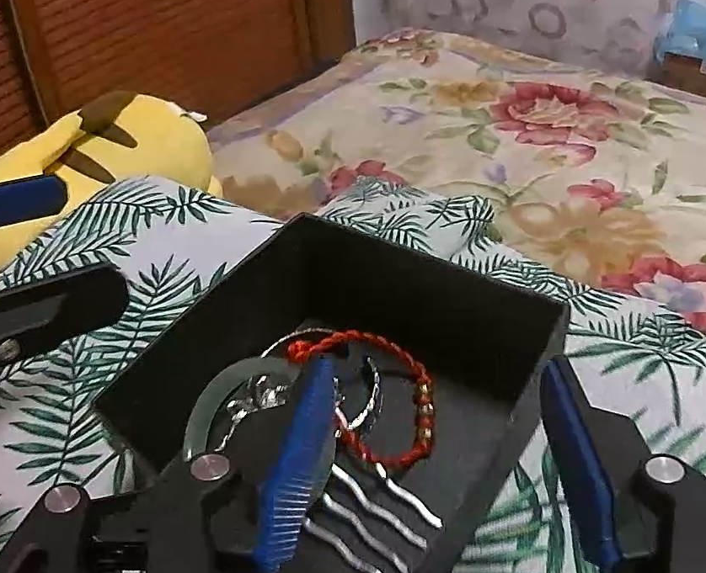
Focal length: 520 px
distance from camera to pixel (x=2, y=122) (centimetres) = 72.4
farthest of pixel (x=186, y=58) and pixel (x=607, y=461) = pixel (x=186, y=58)
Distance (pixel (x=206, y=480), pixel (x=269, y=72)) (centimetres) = 125.5
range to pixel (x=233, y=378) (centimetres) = 20.8
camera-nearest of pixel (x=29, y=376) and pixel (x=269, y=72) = pixel (x=29, y=376)
